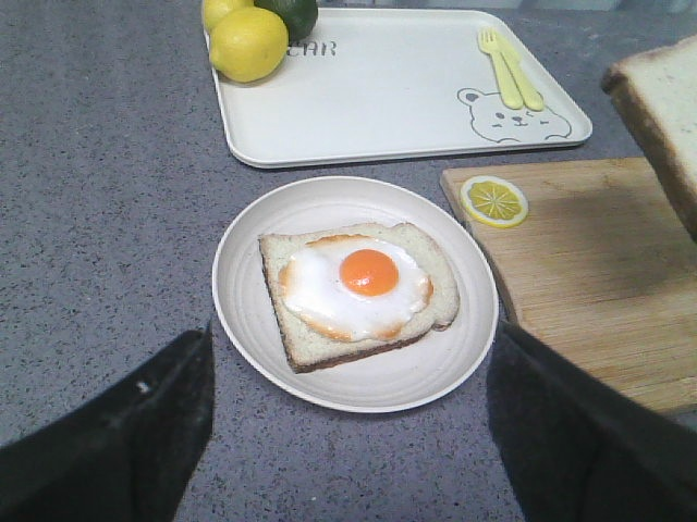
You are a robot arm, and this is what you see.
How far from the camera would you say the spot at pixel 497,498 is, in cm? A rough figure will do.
~31 centimeters
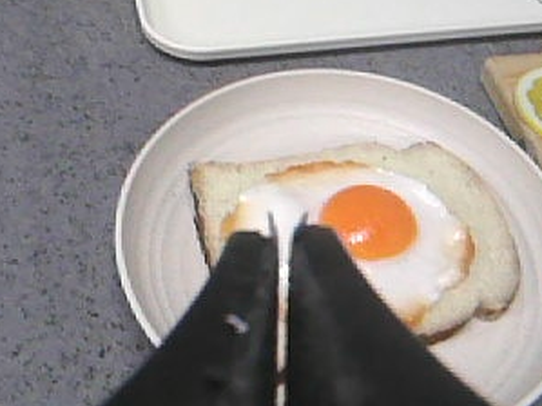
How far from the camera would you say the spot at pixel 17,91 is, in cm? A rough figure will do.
~45 centimeters
